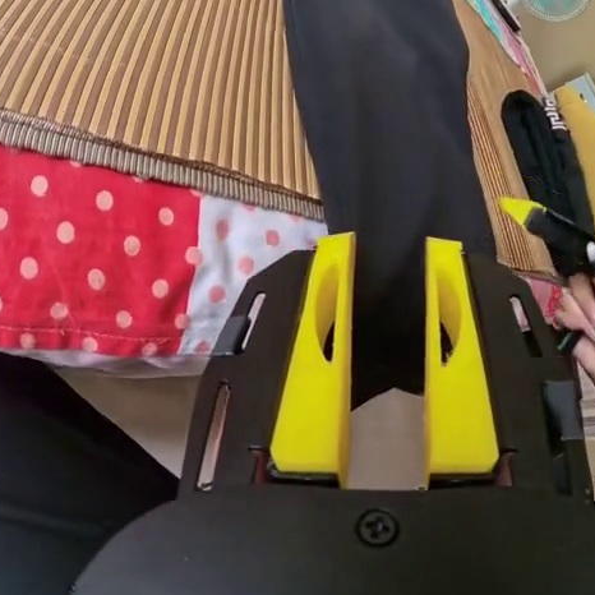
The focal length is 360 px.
> Looking at this photo, is the spot at (489, 135) farther from the camera than the spot at (593, 23)? True or false?
False
> The spot at (298, 222) — depth?
9.1 inches
> Tell me how far into the scene the spot at (203, 181) sits, measured from the camera.
7.5 inches
> Identify whichever of the spot at (221, 187) and the spot at (443, 473) lies farther from the camera.
The spot at (221, 187)
> In the actual world, the spot at (452, 383) is how far from the spot at (489, 135)?
25.1 inches
> For this image, determine the depth of the spot at (452, 383).
2.9 inches
> In three-dimensional space, how far apart are the spot at (593, 23) and the spot at (298, 222)?
91.6 inches
